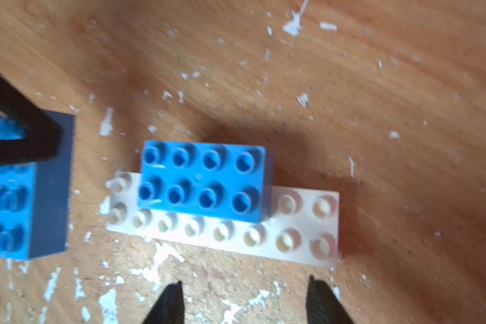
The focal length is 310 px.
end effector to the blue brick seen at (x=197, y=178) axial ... 2.4 in
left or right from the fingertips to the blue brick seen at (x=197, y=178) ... left
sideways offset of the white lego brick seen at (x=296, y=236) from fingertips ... right 0.9 in
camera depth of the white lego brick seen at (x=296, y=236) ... 5.9 in
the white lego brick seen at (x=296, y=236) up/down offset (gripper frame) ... down 1.0 in
